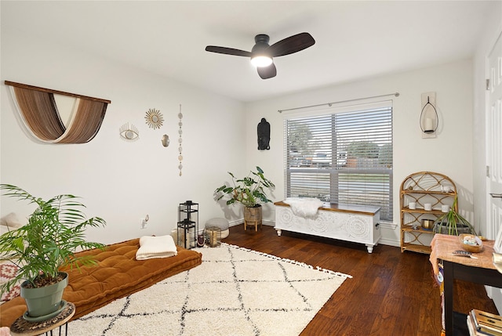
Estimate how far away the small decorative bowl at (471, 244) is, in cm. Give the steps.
Edges: (459, 243), (482, 243)
Physical span ≈ 14.8 cm
Span in pixels = 482 − 459 = 23 px
Focal length ≈ 260 px
Depth = focal length × physical span ÷ span in pixels = 260 × 14.8 ÷ 23 = 167.3 cm
